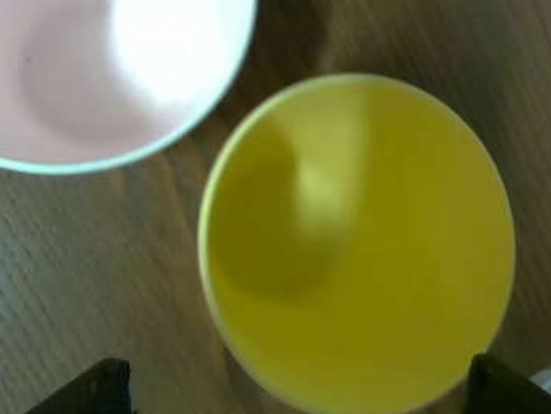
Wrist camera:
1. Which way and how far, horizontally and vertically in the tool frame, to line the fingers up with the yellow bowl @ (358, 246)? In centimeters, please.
right by 2.7; down by 2.7
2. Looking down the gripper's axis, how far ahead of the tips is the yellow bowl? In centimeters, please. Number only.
9.5
